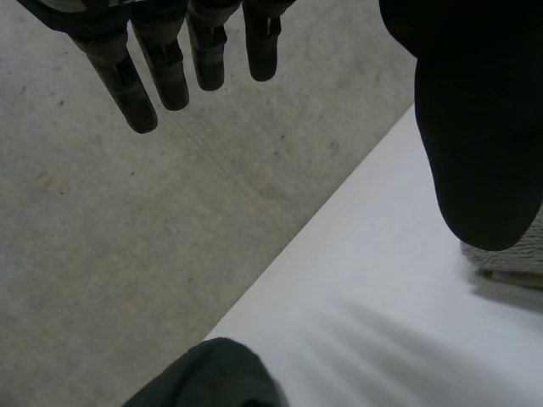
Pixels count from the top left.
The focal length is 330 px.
Is it pixel [61, 282] or pixel [284, 163] that's farther from the camera?
Pixel [284, 163].
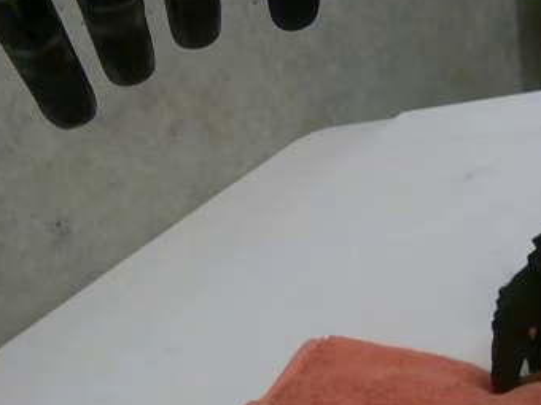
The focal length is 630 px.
Is it pixel [204, 342] or pixel [443, 307] that's farther from the camera?
Pixel [204, 342].
